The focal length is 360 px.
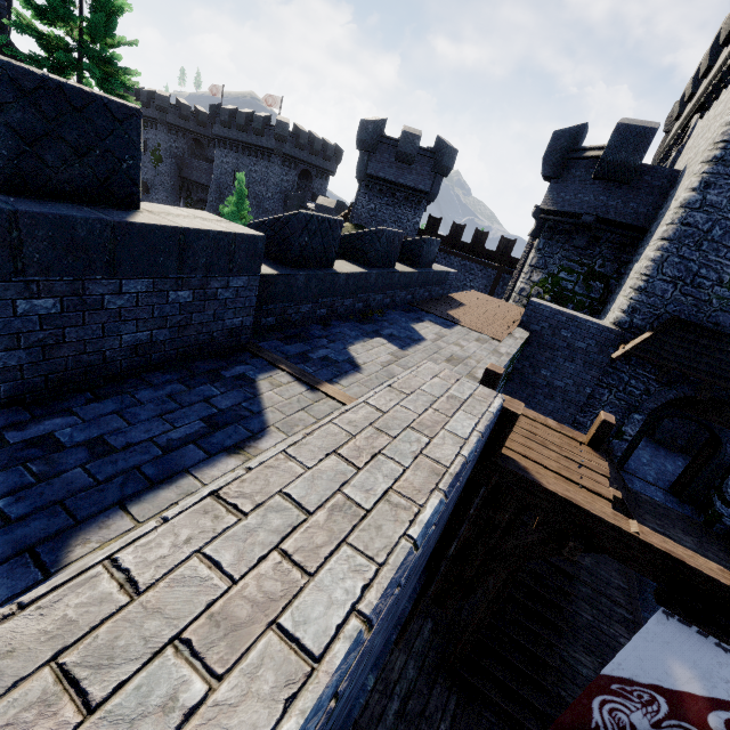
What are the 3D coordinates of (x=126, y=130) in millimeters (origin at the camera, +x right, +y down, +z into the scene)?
(-2389, -2343, 3648)

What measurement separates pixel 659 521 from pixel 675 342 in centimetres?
539

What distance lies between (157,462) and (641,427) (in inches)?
577

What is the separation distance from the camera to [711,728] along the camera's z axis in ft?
10.6

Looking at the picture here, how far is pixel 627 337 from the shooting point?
37.8 ft

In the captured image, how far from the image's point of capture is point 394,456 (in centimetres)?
235

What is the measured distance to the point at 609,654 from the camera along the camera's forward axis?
922cm

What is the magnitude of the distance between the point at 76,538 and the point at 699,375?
45.0 ft

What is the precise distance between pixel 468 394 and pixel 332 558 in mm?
2401

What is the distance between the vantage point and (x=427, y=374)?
3773 millimetres

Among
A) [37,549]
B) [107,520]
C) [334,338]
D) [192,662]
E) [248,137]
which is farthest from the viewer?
[248,137]

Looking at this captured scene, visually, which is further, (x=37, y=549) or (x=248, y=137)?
(x=248, y=137)

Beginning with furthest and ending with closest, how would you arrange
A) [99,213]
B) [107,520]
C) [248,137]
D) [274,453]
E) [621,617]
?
[248,137]
[621,617]
[99,213]
[107,520]
[274,453]

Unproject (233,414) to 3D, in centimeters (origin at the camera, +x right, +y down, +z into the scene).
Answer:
(-145, 55, 403)

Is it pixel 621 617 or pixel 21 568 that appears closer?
pixel 21 568

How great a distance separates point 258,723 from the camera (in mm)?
1043

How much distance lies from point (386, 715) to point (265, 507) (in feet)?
25.9

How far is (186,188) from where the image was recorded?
51500 mm

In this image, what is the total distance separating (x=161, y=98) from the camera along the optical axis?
4469cm

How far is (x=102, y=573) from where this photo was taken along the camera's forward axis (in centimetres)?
128

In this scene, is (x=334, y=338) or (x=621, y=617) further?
(x=621, y=617)

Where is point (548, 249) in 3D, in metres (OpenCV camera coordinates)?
(8.71, -5.51, 17.36)

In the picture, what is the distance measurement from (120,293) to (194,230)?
3.36ft
